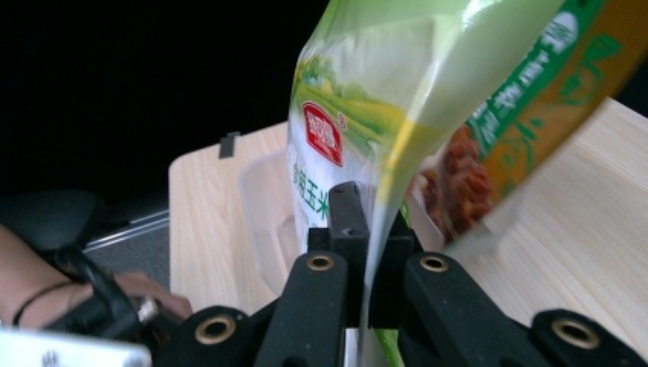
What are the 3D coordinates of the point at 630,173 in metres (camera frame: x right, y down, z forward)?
(0.338, -0.011, 0.363)

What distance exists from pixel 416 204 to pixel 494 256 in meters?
0.09

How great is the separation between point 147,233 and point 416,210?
114.6cm

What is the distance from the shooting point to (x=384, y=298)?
8.0cm

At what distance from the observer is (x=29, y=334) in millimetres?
132

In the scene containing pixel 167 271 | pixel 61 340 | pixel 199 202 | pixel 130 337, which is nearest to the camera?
pixel 61 340

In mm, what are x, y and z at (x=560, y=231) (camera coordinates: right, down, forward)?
(237, 48, 330)

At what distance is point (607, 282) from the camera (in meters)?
0.29

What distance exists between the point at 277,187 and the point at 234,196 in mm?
97

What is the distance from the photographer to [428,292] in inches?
2.41

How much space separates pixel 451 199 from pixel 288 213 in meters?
0.18

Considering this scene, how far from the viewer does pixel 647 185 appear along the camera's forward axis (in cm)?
35.0

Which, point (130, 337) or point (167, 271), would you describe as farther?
point (167, 271)

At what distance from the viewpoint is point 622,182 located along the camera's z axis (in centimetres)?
35.7

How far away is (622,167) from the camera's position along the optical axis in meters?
0.37

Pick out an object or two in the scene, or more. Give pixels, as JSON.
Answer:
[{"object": "film", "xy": [382, 176]}]

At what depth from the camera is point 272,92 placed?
98.0cm

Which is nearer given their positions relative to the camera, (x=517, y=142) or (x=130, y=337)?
(x=130, y=337)
